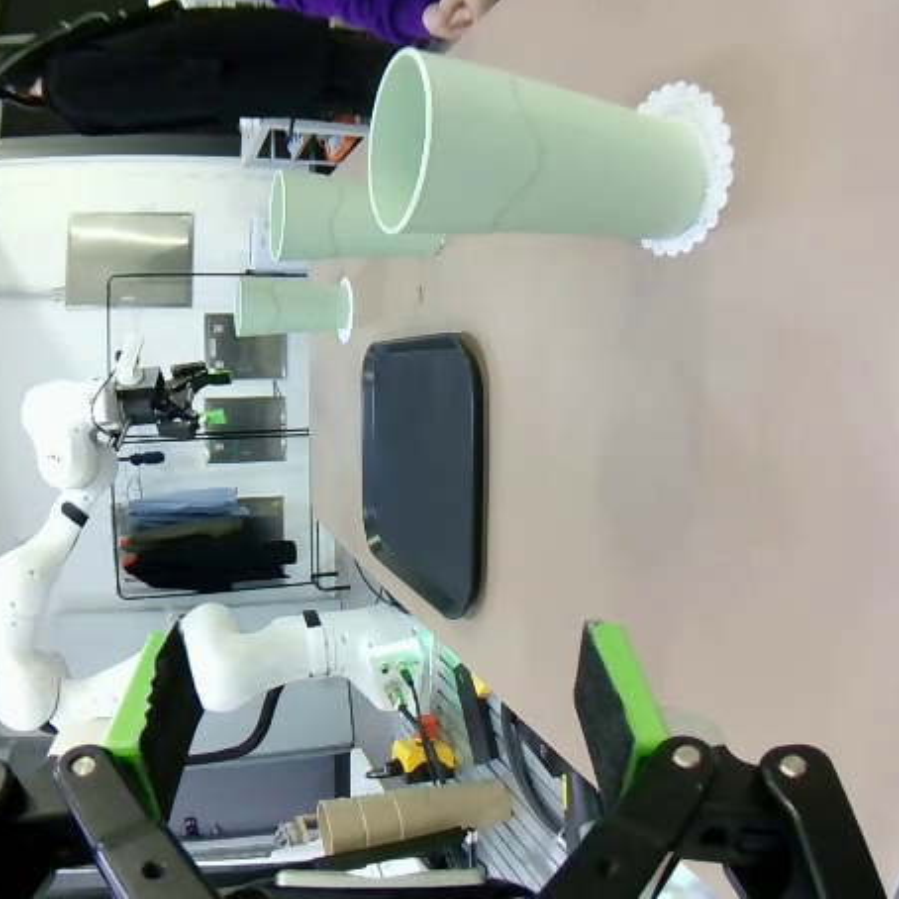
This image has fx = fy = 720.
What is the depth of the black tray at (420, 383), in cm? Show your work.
True size ≈ 26.2 cm
Opposite edges: (422, 337), (422, 597)
Apparent size = 597 - 337 = 260 px
Depth = focal length × true size / apparent size = 720 × 26.2 / 260 = 72.6 cm
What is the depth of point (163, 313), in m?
4.32
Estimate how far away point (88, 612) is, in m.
4.27
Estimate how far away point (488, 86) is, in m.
0.28
